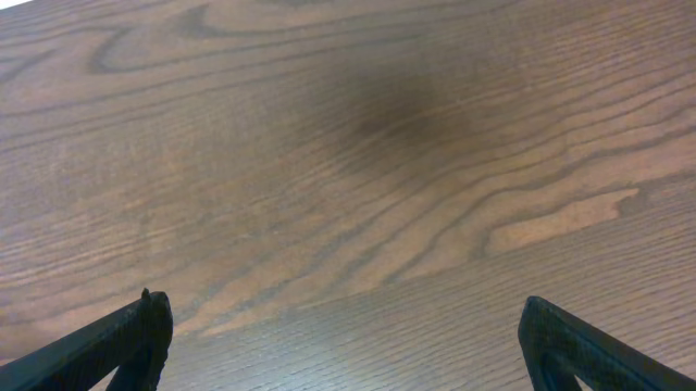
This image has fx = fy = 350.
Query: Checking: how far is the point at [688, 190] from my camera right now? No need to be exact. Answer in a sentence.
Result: The distance from the camera to the point at [688, 190] is 10 inches.
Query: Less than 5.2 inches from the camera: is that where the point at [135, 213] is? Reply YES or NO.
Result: NO.
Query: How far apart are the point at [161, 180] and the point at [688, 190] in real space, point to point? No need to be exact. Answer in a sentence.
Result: Taking depth into account, the point at [161, 180] and the point at [688, 190] are 16 inches apart.
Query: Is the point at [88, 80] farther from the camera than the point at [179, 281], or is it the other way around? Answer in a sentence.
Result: Of the point at [88, 80] and the point at [179, 281], the more distant from the viewpoint is the point at [88, 80].
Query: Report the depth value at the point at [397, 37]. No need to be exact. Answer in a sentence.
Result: From where the picture was taken, the point at [397, 37] is about 12 inches away.
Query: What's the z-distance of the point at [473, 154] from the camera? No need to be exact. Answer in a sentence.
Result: From the viewpoint of this photo, the point at [473, 154] is 11 inches away.
